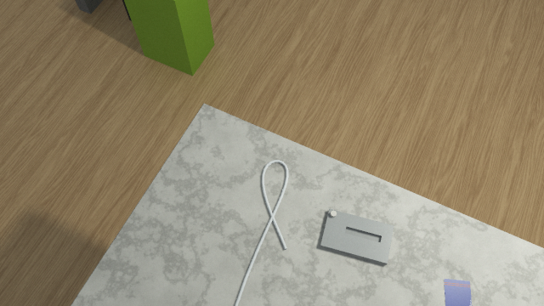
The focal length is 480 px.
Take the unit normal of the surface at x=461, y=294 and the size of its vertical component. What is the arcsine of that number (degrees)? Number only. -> 90
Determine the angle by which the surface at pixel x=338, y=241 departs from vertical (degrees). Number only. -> 90
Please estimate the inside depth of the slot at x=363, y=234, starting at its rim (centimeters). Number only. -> 0.8
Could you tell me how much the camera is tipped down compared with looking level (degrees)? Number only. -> 63
